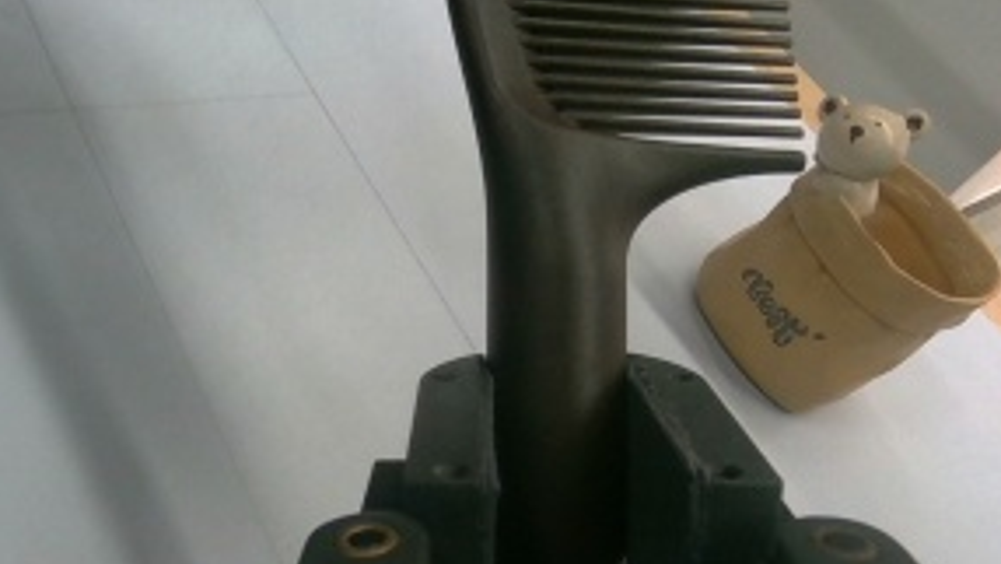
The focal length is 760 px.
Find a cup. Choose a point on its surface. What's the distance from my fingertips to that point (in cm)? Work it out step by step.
Where the fingertips would meet: pixel (545, 429), depth ~ 11.2 cm
Cup: pixel (838, 299), depth ~ 26.6 cm
Forward = object depth - fingertip depth = 26.6 - 11.2 = 15.4 cm
Right of the fingertips ~ 11.5 cm
Down from the fingertips ~ -3.6 cm
Total distance = sqrt(forward**2 + right**2 + down**2) = sqrt(15.4**2 + 11.5**2 + (-3.6)**2) = 19.6 cm
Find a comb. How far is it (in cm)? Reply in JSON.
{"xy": [551, 229], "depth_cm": 8.6}
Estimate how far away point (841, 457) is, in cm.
30.5
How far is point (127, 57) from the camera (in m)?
0.29
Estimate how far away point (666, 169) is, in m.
0.09
